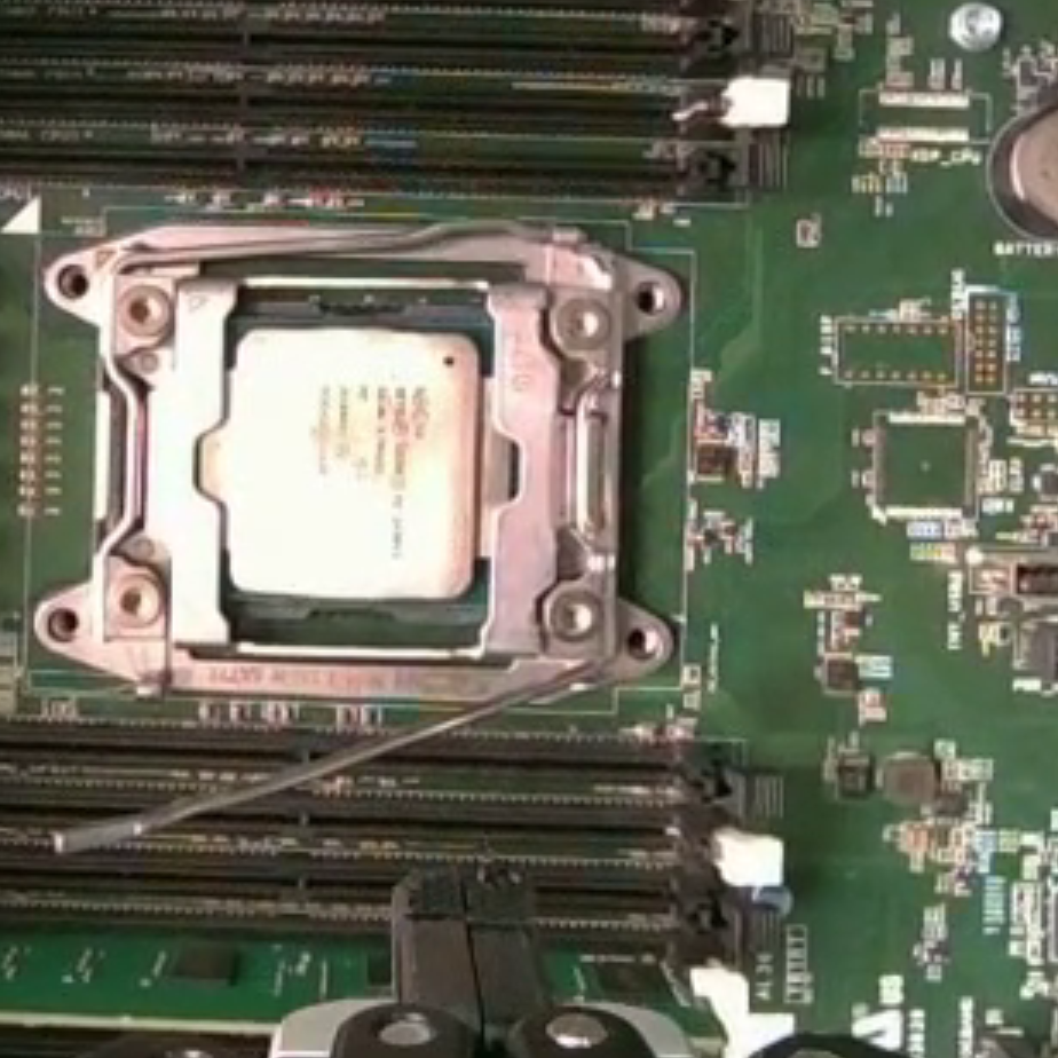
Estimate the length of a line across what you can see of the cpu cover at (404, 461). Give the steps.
True size ≈ 8.3 cm
Edge pixels: (97, 455), (619, 466)
Size in pixels = √((619 − 97)² + (466 − 455)²) = 522 px
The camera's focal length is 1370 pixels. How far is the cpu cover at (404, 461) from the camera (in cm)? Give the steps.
Depth = focal length × true size / size in pixels = 1370 × 8.3 / 522 = 21.8 cm
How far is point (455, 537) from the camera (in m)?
0.214
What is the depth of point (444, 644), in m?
0.219
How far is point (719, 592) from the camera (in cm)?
22.1
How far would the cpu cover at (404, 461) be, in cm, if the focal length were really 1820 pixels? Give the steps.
Depth = focal length × true size / size in pixels = 1820 × 8.3 / 522 = 28.9 cm
